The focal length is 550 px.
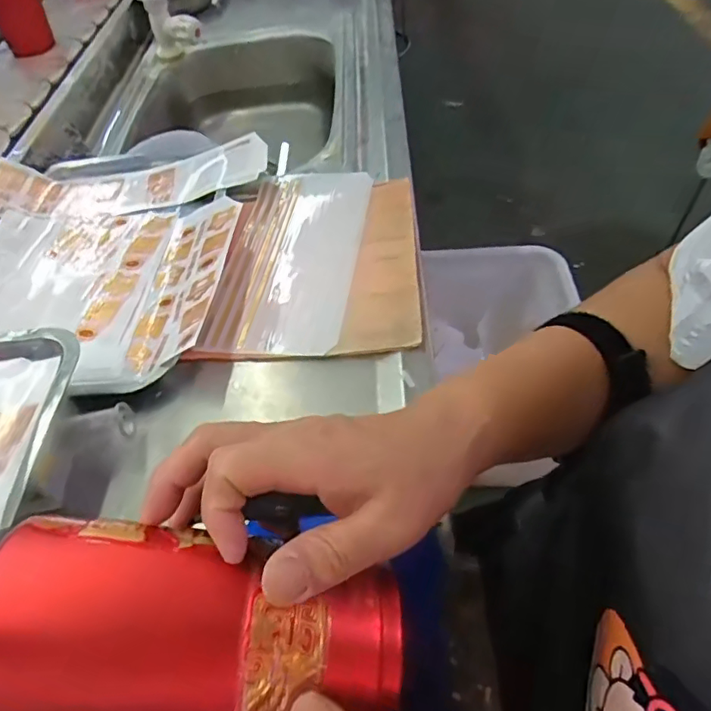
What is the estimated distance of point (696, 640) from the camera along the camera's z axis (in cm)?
21.7

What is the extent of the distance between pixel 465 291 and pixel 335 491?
98.0 centimetres

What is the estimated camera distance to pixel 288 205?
0.572 m

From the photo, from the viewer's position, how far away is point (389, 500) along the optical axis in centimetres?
22.1

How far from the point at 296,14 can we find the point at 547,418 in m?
1.022

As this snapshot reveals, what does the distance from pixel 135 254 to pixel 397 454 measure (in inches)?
16.22

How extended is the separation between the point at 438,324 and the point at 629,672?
1015 millimetres

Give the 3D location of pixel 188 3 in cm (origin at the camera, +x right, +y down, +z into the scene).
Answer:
(-31.4, -65.4, 99.6)

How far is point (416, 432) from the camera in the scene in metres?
0.243

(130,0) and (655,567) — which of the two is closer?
(655,567)

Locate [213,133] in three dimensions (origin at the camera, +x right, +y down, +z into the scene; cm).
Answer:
(-23.9, -37.0, 90.0)

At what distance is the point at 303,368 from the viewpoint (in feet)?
1.414

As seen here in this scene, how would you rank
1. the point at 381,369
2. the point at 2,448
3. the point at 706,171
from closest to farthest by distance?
the point at 2,448, the point at 381,369, the point at 706,171

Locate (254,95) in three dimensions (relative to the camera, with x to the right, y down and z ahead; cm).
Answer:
(-17.5, -44.1, 91.9)

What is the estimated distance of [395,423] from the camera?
0.810 ft

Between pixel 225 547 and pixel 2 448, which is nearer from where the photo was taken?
pixel 225 547

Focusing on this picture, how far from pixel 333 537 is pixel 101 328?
1.185 feet

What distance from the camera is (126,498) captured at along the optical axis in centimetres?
39.5

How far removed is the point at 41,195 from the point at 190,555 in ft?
1.863

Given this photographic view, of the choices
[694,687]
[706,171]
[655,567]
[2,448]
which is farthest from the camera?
[706,171]

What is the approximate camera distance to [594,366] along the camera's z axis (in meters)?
0.301

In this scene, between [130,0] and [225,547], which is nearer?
[225,547]

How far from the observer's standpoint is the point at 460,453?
242 millimetres
